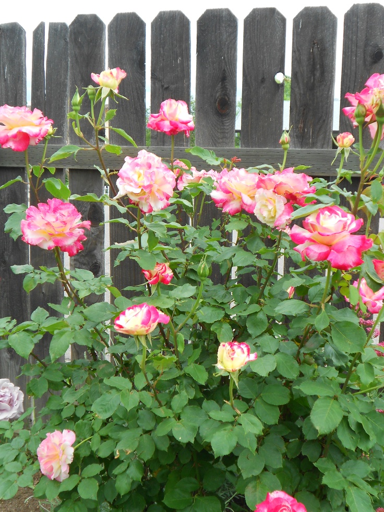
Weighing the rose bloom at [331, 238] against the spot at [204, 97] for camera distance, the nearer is the rose bloom at [331, 238].
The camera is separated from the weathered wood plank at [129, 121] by 2.27 metres.
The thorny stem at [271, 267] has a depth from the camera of 1.46 metres.
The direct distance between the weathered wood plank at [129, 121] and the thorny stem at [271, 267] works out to 1.00 metres.
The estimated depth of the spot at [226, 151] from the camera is 2.18 metres.
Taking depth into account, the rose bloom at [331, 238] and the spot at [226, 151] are 1.05 metres apart.
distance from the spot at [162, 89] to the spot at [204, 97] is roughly 0.14 metres
